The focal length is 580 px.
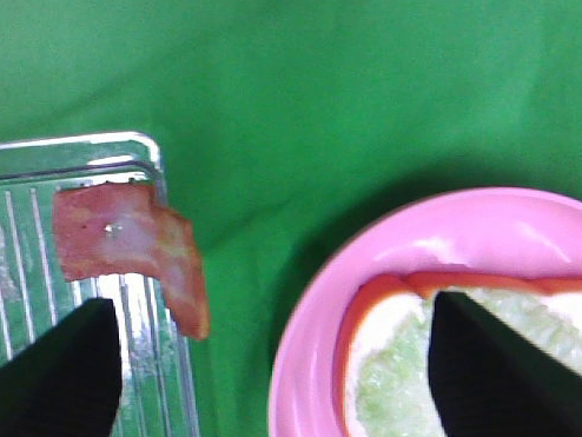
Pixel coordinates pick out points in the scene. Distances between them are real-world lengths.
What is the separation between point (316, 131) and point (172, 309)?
0.111 meters

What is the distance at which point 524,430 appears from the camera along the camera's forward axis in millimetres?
85

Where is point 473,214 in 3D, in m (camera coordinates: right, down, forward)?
(0.085, -0.002, 0.277)

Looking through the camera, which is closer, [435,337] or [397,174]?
[435,337]

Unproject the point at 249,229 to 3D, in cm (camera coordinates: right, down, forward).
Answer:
(-2.0, 0.5, 27.9)

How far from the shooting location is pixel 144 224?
264mm

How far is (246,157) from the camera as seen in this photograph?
27.3cm

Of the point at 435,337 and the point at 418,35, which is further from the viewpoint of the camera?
the point at 418,35

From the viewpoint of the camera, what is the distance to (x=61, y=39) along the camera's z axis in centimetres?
25.2

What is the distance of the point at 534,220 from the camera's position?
281 mm

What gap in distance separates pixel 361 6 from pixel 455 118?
71 millimetres

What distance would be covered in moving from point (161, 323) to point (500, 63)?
0.677 feet

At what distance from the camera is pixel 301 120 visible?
0.899ft

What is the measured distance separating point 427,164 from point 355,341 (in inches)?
3.62

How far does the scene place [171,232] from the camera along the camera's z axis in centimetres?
19.8

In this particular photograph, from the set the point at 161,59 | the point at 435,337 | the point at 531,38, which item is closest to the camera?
the point at 435,337

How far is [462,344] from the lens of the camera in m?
0.106

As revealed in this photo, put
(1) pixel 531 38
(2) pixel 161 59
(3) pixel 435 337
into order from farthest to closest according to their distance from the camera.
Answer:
(1) pixel 531 38 → (2) pixel 161 59 → (3) pixel 435 337

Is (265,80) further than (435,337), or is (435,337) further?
(265,80)

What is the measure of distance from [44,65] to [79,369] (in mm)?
196

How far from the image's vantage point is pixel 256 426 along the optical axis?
0.297 m

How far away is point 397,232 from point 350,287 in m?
0.036

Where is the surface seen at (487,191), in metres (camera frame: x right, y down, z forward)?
(0.086, -0.012, 0.258)
